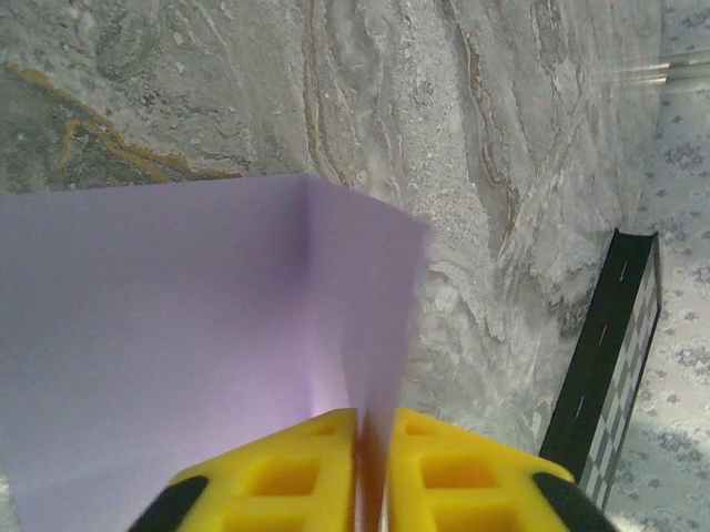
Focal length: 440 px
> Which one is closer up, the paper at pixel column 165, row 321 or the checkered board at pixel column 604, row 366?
Going with the paper.
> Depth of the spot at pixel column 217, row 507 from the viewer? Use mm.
I'd say 57 millimetres.
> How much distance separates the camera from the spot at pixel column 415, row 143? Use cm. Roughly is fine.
Roughly 20 centimetres.
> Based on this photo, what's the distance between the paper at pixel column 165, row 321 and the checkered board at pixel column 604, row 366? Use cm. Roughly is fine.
Roughly 44 centimetres in a straight line.
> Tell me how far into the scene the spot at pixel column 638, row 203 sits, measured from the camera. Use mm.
About 584 millimetres.
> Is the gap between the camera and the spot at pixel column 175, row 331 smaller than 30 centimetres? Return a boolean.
true
